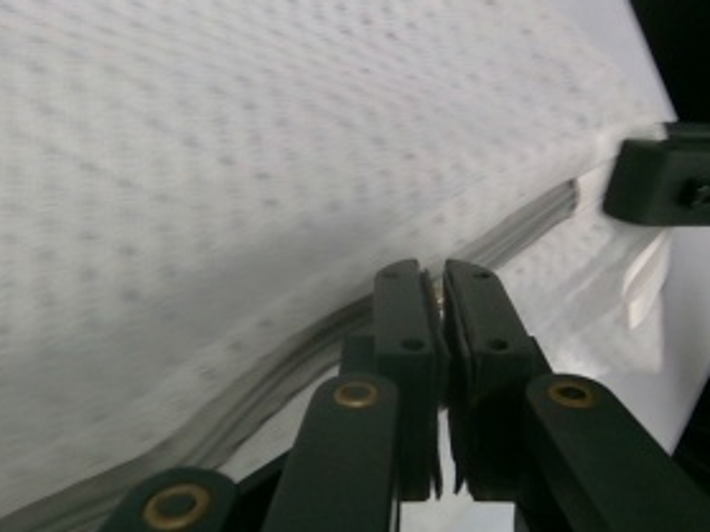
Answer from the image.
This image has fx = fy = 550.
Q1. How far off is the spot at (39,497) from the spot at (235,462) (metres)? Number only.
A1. 0.032

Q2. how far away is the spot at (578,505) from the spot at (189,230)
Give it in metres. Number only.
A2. 0.098

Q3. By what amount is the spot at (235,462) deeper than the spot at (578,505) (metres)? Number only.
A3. 0.051

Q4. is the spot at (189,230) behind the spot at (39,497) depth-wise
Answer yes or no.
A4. yes

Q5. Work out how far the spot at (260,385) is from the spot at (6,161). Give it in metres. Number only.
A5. 0.065

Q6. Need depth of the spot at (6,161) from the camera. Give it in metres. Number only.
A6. 0.107

